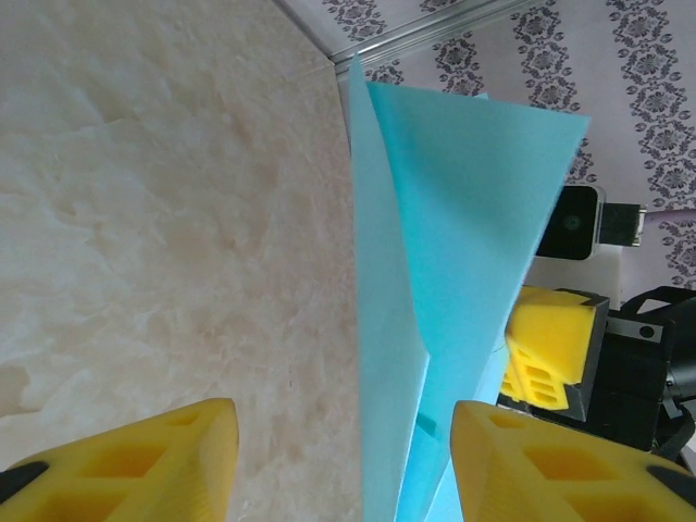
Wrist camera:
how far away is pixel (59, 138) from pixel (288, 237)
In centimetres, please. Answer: 26.6cm
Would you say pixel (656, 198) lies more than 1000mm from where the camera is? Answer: No
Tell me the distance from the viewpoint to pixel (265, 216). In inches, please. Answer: 17.9in
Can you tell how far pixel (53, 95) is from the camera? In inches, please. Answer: 10.1in
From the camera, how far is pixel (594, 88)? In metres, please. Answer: 0.669m
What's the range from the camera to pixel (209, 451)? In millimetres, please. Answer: 77mm
